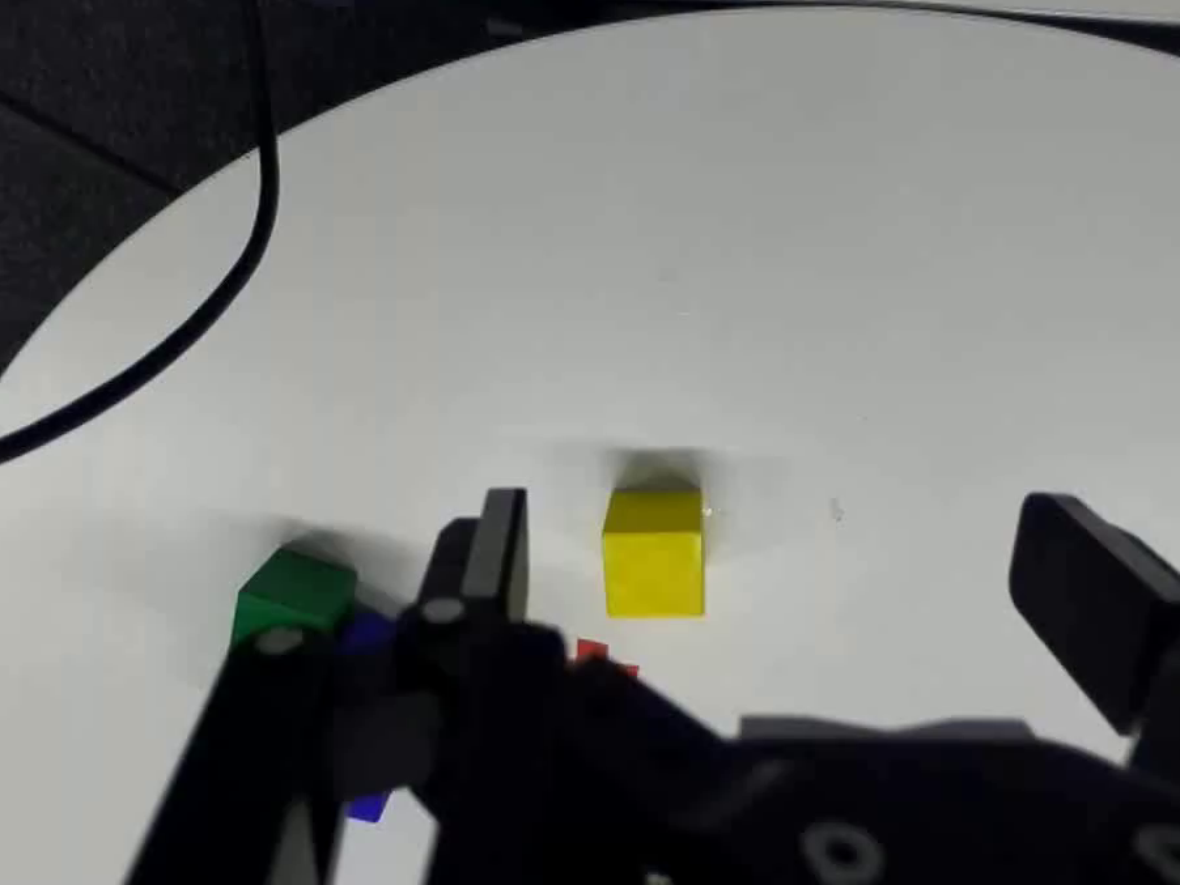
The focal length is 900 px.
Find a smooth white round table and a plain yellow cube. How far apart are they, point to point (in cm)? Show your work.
Smooth white round table: at (853, 269), depth ≈ 43.6 cm
Plain yellow cube: at (654, 575), depth ≈ 44.6 cm
Difference across the image ≈ 17.9 cm
Depth difference = 44.6 - 43.6 = 1.0 cm
Total distance = √(difference across the image² + depth difference²) = √(17.9² + 1.0²) = 17.9 cm
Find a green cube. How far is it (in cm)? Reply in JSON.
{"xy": [297, 592], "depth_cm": 49.4}
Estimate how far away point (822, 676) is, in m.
0.512
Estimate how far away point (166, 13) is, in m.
1.150
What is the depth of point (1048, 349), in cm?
43.7
